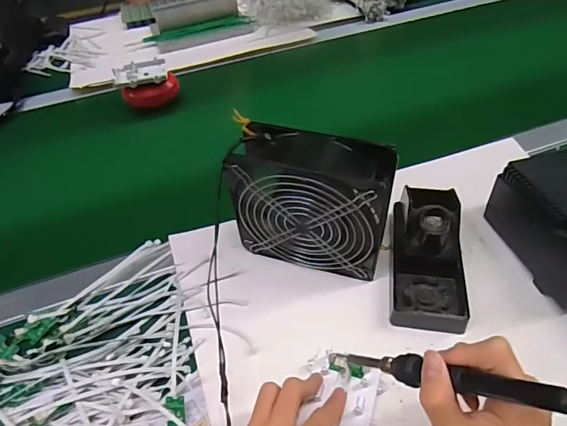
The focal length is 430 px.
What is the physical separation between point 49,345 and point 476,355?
38.1 cm

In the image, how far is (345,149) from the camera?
0.38m

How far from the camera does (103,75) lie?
0.80 m

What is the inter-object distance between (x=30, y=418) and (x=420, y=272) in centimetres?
37.6

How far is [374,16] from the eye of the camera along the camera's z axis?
2.811ft

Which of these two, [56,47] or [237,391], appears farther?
[56,47]

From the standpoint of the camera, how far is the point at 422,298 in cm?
43.7

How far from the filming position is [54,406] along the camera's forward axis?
1.169ft

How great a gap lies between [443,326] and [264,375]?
0.17 m

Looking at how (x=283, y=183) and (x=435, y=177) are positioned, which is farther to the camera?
(x=435, y=177)

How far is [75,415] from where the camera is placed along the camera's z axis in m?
0.36

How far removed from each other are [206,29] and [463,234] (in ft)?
2.17

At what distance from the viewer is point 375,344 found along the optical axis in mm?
412

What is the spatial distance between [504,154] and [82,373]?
549 millimetres

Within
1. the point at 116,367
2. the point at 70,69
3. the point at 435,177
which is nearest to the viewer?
the point at 116,367

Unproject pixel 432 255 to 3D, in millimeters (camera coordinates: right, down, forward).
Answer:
(151, 44, 436)

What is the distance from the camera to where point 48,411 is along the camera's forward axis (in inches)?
13.91

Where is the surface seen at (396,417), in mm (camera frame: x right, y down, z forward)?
(97, 175, 368)

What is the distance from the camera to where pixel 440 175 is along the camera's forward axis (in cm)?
54.2

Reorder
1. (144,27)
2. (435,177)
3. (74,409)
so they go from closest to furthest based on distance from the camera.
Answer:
(74,409) < (435,177) < (144,27)

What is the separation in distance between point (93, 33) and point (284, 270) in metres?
0.74

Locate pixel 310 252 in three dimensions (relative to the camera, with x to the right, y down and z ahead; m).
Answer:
(0.028, 0.041, 0.444)

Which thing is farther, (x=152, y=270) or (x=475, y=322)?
(x=152, y=270)
